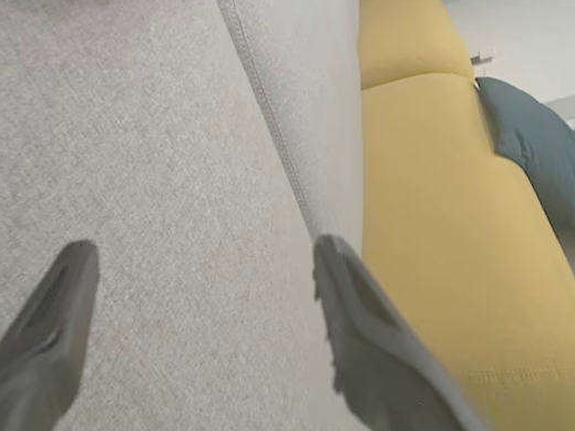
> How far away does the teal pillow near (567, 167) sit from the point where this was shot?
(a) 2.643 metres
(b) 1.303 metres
b
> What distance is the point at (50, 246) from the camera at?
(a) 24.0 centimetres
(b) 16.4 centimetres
b
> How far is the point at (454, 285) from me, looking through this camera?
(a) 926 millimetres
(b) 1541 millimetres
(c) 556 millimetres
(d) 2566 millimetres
a
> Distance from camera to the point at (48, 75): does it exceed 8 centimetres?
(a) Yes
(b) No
a
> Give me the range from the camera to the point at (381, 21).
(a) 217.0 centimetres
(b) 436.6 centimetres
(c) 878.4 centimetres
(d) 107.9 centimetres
a
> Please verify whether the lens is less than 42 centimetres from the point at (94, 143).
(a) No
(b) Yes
b
